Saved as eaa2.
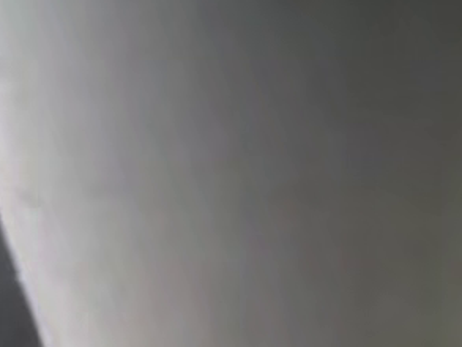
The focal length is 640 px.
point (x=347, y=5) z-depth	0.039 m
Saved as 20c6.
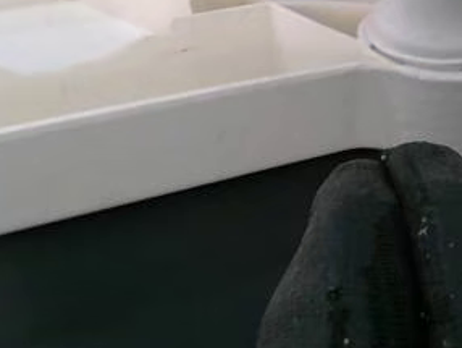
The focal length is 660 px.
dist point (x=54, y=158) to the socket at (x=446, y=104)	0.112 m
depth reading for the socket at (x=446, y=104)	0.192 m
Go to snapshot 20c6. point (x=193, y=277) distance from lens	0.185 m
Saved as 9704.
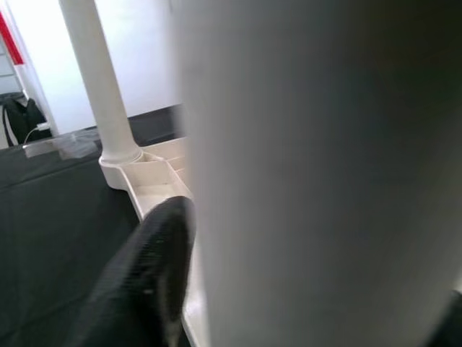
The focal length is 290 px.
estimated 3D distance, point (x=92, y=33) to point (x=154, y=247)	0.358 m
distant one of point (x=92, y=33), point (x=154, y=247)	Point (x=92, y=33)
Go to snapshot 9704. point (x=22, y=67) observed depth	0.842 m
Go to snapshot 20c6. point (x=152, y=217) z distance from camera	0.203 m
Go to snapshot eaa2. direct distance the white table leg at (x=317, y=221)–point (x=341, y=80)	0.010 m
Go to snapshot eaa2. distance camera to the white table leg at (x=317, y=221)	0.043 m
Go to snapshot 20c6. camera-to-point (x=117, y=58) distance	0.198 m
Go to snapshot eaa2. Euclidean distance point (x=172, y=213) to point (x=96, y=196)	0.006 m
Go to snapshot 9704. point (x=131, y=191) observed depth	0.350 m
